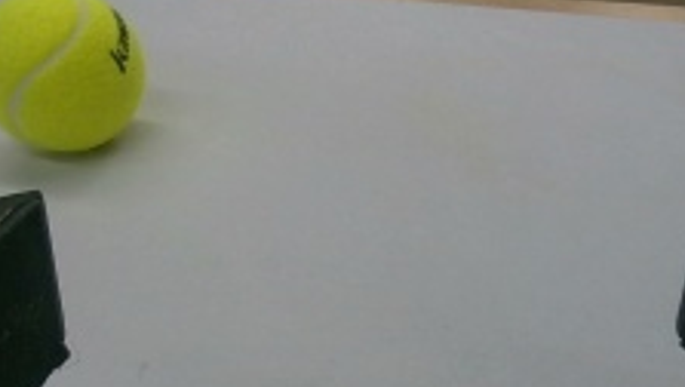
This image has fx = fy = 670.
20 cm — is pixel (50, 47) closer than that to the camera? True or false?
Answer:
False.
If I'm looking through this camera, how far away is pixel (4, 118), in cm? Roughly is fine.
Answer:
25 cm.
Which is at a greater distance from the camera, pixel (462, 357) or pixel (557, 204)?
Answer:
Pixel (557, 204).
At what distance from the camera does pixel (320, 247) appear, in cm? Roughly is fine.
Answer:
22 cm.
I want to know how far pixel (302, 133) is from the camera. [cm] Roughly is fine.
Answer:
29 cm.
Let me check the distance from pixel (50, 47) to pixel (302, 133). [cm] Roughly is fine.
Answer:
10 cm.
